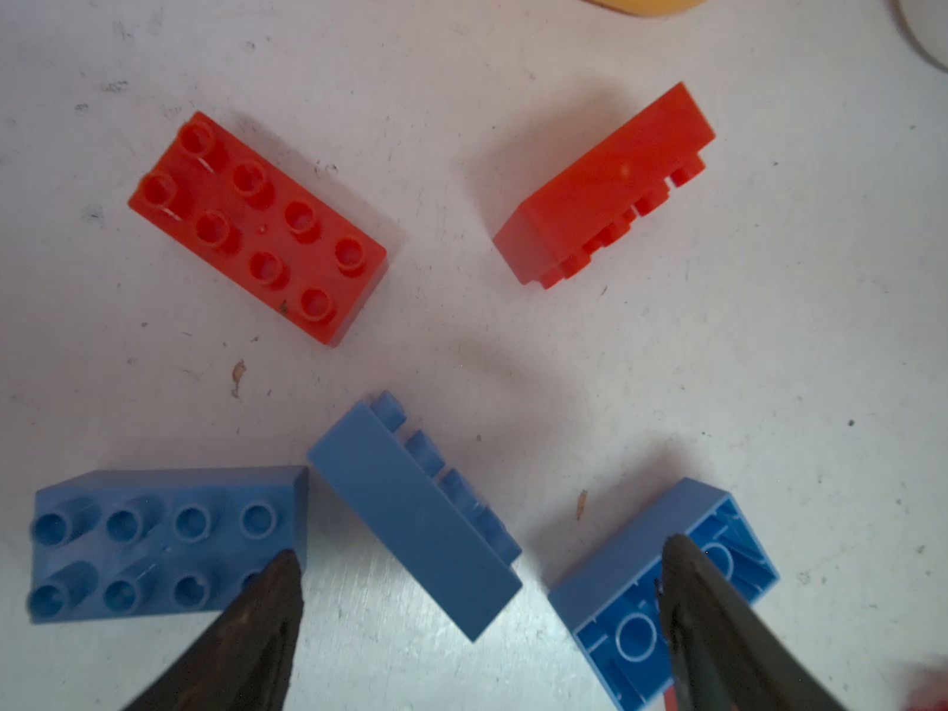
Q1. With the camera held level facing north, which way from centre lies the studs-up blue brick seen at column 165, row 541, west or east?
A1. west

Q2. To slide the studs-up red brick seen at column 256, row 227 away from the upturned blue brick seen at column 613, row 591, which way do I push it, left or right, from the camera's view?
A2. left

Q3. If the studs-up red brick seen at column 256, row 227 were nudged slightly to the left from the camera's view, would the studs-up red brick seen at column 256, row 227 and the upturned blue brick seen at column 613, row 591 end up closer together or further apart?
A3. further apart

